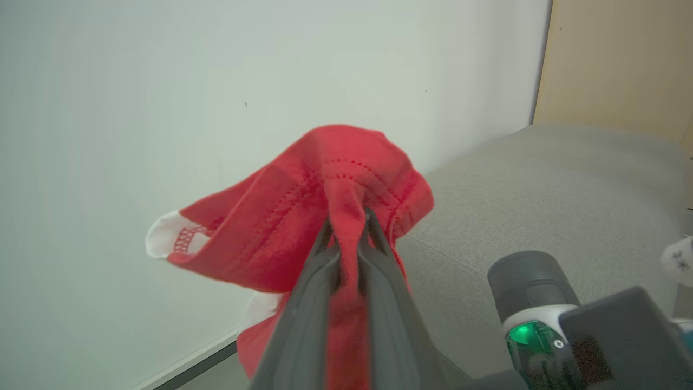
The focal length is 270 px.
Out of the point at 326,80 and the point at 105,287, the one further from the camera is the point at 326,80.
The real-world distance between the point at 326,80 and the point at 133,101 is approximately 38.4cm.
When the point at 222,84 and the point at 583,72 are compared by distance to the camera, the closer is the point at 222,84.
